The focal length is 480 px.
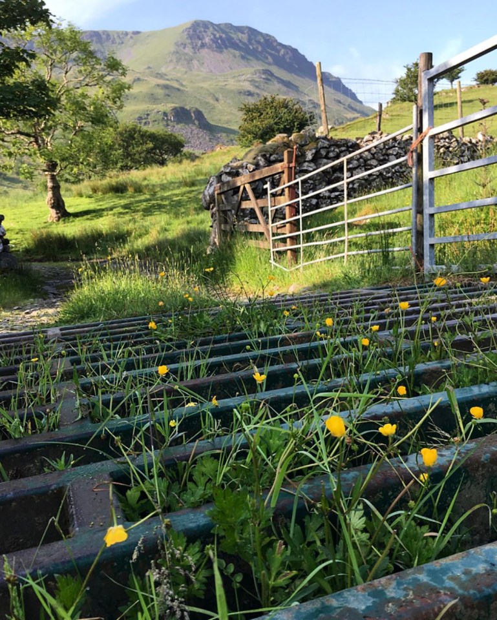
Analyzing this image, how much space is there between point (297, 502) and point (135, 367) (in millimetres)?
1433

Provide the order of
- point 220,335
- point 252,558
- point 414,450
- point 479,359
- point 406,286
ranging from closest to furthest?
point 252,558
point 414,450
point 479,359
point 220,335
point 406,286

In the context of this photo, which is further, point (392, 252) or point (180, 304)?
point (392, 252)

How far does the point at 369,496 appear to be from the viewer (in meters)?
1.05

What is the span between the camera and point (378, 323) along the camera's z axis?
8.54ft

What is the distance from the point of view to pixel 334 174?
13.6 m

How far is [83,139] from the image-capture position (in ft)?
64.3

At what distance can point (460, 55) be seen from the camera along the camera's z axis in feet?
13.2

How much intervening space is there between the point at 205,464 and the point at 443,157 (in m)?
16.7

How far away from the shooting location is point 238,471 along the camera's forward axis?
117 cm

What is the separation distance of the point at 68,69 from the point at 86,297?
18347mm

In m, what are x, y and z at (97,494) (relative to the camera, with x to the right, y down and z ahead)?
(-0.34, 0.42, 1.09)

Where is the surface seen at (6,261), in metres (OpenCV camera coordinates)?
(-5.38, -1.08, 10.59)

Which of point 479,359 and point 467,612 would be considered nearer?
point 467,612

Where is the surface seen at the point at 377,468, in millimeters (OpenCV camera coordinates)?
(246, 302, 909)

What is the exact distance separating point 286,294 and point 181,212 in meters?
14.7

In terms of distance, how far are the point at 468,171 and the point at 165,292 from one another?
879 centimetres

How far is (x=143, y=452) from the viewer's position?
1177mm

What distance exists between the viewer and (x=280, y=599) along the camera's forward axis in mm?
835

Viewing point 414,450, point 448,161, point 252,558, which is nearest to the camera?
point 252,558

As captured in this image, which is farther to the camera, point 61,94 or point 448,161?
point 61,94

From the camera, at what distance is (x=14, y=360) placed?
286cm

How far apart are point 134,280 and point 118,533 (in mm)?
6164
